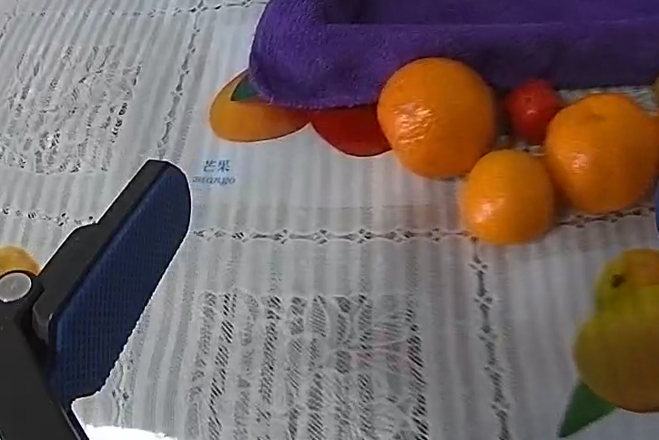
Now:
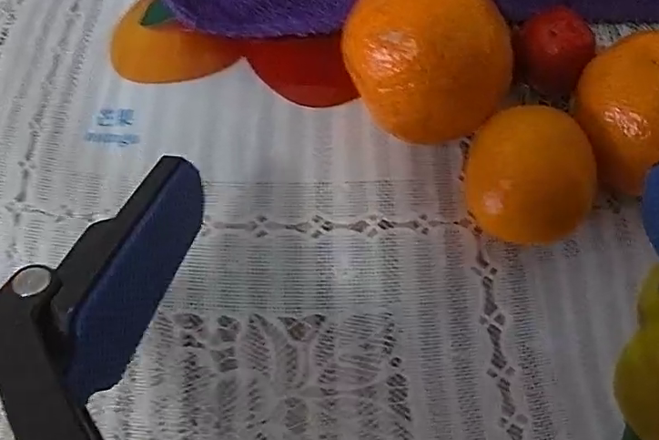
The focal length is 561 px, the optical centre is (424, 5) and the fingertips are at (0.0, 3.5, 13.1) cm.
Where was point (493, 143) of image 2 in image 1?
[478, 177]
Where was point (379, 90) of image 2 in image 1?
[400, 142]
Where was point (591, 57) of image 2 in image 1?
[554, 115]
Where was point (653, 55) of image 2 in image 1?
[594, 112]
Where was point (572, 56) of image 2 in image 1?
[543, 114]
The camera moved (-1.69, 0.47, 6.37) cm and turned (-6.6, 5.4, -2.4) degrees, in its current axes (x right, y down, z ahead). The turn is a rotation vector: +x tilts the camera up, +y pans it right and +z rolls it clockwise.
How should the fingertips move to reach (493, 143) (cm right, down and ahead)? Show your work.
Same point in image 1: (478, 177)
Lens distortion: small
With the camera's turn undone = (478, 177) rotated by (6.6, -5.4, 2.4) degrees = (418, 109)
Disparity in x = 418 - 493 = -75 px
Pixels from centre = 418 - 424 = -6 px
Depth = (focal length × move right - pixels from centre × move ahead) / disparity = (561 × (-1.69) - (-6) × 6.37) / (-75) = (-948.09 - (-38.22)) / (-75) = -909.87 / (-75) = 12.1 cm
Right of the camera = (x - centre x) × depth / focal length = (493 - 424) × 12.1 / 561 = 1.5 cm
Down from the camera = (y - centre y) × depth / focal length = (143 - 5) × 12.1 / 561 = 3.0 cm
Offset = (right, down, depth) - fingertips = (1.5, 3.0, 12.1) - (0.0, 3.5, 13.1) = (1.5, -0.5, -1.0) cm
Between the fingers? yes
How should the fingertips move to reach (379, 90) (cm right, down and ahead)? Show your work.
Same point in image 1: (400, 142)
Lens distortion: small
With the camera's turn undone = (400, 142) rotated by (6.6, -5.4, 2.4) degrees = (343, 74)
Disparity in x = 343 - 379 = -36 px
Pixels from centre = 343 - 424 = -81 px
Depth = (focal length × move right - pixels from centre × move ahead) / disparity = (561 × (-1.69) - (-81) × 6.37) / (-36) = (-948.09 - (-515.97)) / (-36) = -432.12 / (-36) = 12.0 cm
Right of the camera = (x - centre x) × depth / focal length = (379 - 424) × 12.0 / 561 = -1.0 cm
Down from the camera = (y - centre y) × depth / focal length = (90 - 5) × 12.0 / 561 = 1.8 cm
Offset = (right, down, depth) - fingertips = (-1.0, 1.8, 12.0) - (0.0, 3.5, 13.1) = (-1.0, -1.7, -1.1) cm
Between the fingers? no
